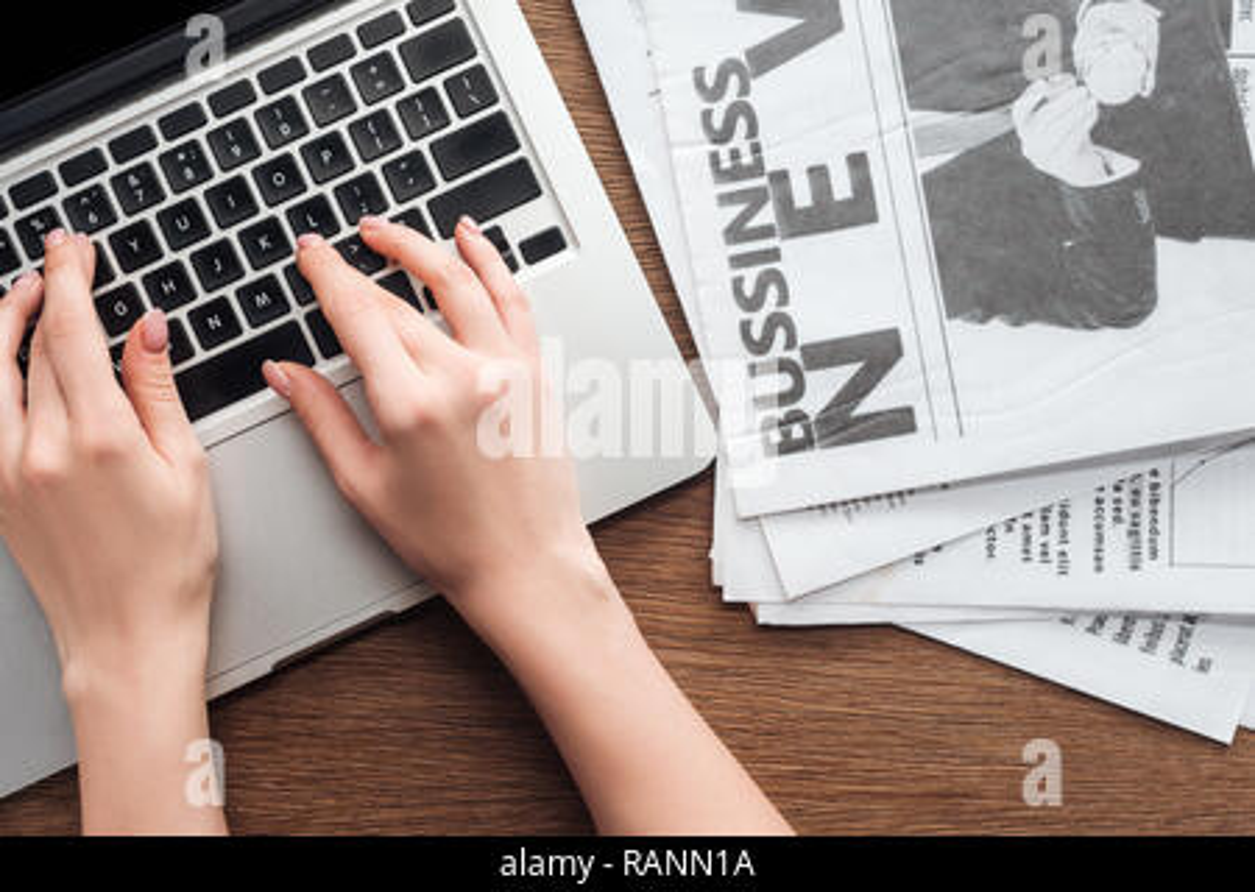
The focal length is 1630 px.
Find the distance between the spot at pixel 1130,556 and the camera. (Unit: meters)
0.64 meters.

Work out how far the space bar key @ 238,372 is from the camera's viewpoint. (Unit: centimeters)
58 centimeters.

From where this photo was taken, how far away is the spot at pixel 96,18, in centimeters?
57 centimeters.

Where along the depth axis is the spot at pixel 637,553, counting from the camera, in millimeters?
630 millimeters.

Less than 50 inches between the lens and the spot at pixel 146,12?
Yes.

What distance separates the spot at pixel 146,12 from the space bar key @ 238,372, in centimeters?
13 centimeters.

